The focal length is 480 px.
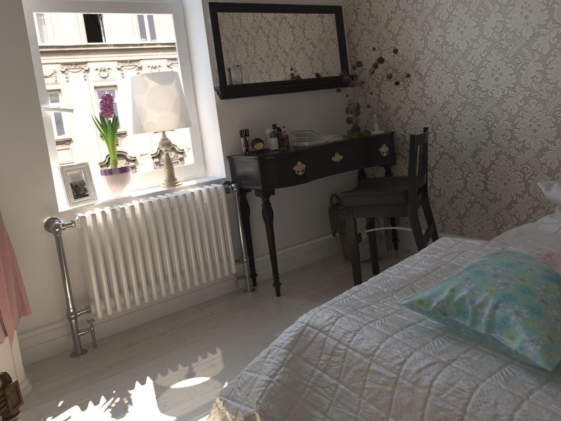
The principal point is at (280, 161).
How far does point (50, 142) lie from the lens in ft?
8.52

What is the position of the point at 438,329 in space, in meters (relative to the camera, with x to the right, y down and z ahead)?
(0.36, 0.38, 1.11)

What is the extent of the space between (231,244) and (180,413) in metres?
1.10

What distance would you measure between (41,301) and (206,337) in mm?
821

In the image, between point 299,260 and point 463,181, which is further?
point 299,260

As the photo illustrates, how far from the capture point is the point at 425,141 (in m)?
2.48

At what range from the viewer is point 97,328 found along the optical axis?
8.19 feet

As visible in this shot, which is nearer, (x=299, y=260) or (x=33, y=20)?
(x=33, y=20)

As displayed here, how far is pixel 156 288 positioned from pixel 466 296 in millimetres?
1888

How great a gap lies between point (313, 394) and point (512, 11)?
2186 mm

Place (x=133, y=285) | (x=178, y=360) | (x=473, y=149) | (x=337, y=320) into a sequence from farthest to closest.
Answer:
(x=473, y=149)
(x=133, y=285)
(x=178, y=360)
(x=337, y=320)

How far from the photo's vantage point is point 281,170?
8.76ft

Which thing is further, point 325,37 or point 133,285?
point 325,37

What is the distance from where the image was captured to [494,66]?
8.58 feet

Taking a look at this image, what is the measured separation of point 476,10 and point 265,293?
1.99 metres

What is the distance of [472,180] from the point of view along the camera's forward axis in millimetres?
2839

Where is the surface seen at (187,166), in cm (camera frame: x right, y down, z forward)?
(-59, 3, 305)

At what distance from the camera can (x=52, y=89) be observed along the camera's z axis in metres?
2.61

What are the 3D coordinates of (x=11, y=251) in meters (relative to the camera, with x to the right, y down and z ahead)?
(-1.14, 0.38, 2.05)

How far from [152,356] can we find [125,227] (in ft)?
2.05

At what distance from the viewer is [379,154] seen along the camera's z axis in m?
3.09

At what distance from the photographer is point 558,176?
7.99 ft

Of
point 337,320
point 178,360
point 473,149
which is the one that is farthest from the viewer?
point 473,149
